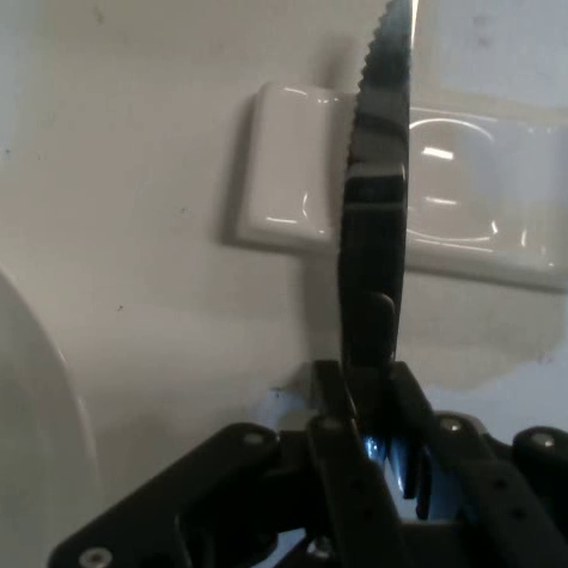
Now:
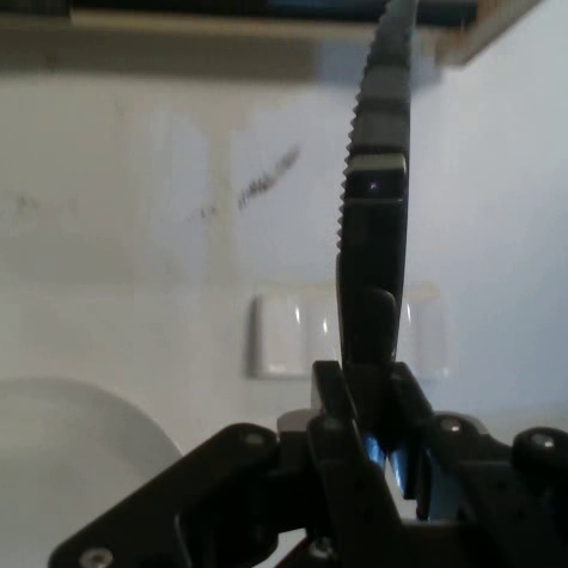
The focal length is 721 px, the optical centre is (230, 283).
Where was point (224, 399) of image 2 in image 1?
[172, 278]
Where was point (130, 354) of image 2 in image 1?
[6, 167]
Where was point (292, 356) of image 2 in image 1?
[311, 206]
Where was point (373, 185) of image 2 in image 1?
moved
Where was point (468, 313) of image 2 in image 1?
out of view
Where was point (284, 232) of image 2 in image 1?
out of view
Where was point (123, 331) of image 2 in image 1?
out of view
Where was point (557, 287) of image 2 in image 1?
out of view
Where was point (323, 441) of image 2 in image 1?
on the gripper
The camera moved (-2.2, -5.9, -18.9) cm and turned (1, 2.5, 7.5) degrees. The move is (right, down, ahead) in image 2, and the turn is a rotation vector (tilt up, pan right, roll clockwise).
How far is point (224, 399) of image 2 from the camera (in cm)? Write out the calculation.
In image 1: (172, 278)
Lens distortion: small
Corrected for the turn = (172, 278) rotated by (-1, -2.5, -7.5) degrees = (141, 300)
Shift in y = 300 - 399 = -99 px
Pixels from centre = 300 - 283 = 17 px
Depth = (focal length * move down - pixels from centre * move ahead) / shift = (721 * (-5.9) - 17 * (-18.9)) / (-99) = (-4253.9 - (-321.3)) / (-99) = -3932.6 / (-99) = 39.7 cm
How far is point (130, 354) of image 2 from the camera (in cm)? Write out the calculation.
In image 1: (6, 167)
Lens distortion: small
Corrected for the turn = (6, 167) rotated by (-1, -2.5, -7.5) degrees = (-41, 211)
Shift in x = -41 - 130 = -171 px
Pixels from centre = -41 - 230 = -271 px
Depth = (focal length * move right - pixels from centre * move ahead) / shift = (721 * (-2.2) - (-271) * (-18.9)) / (-171) = (-1586.2 - 5121.9) / (-171) = -6708.1 / (-171) = 39.2 cm
